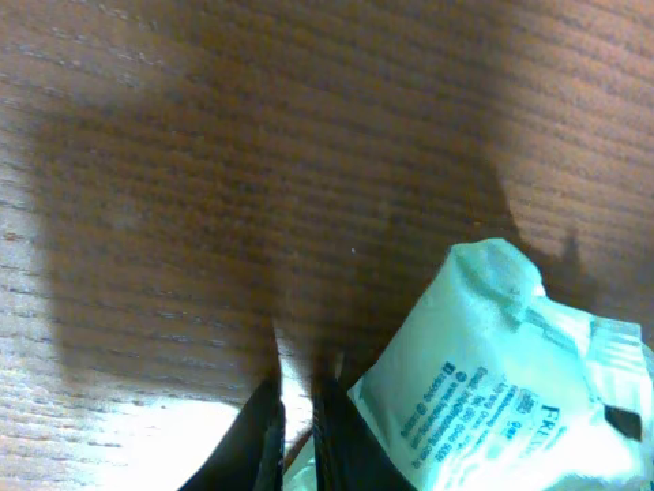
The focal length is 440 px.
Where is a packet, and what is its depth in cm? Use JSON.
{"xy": [502, 397], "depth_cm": 8.1}
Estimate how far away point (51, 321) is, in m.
0.08
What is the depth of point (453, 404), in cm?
8.2
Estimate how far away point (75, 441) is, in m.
0.09
